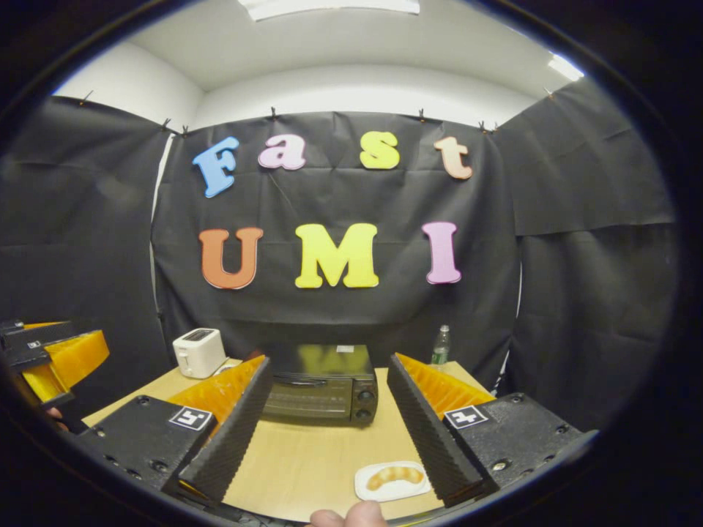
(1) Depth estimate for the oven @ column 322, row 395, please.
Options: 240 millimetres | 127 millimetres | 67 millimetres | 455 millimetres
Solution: 455 millimetres
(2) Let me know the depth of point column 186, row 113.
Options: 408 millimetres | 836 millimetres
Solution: 836 millimetres
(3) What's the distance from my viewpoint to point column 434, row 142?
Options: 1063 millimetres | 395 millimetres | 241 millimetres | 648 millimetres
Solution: 1063 millimetres
